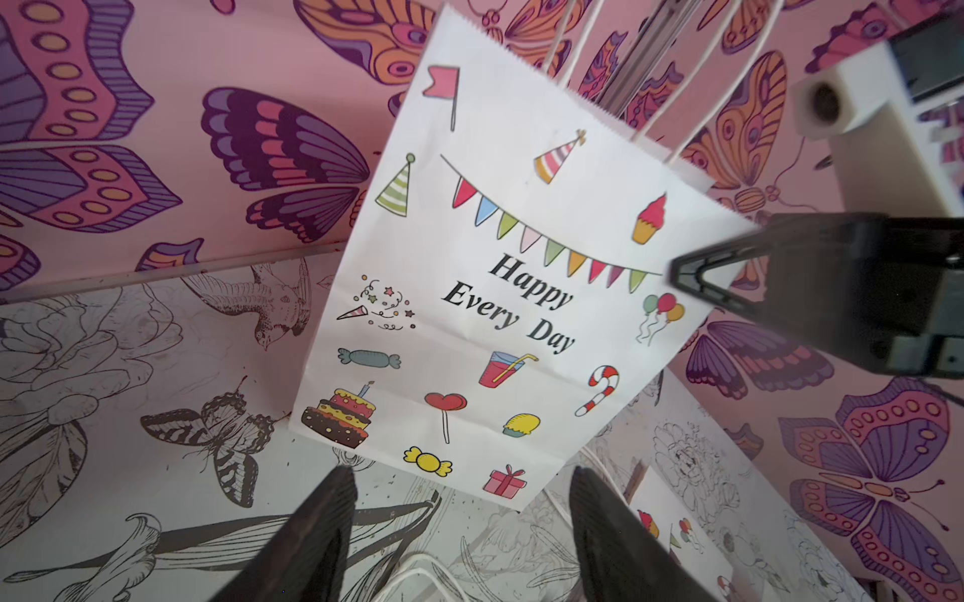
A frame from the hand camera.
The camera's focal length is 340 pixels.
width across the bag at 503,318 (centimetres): 22
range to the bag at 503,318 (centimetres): 20
